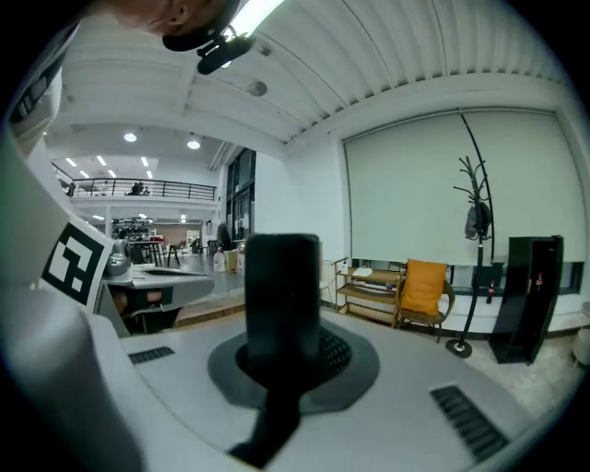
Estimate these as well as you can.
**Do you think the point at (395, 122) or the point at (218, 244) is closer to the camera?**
The point at (395, 122)

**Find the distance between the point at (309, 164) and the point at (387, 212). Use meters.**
About 1.48 meters

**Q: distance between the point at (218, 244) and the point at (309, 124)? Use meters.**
About 5.52 meters

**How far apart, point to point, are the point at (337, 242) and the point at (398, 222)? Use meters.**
About 0.82 meters

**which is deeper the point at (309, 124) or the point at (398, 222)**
The point at (309, 124)

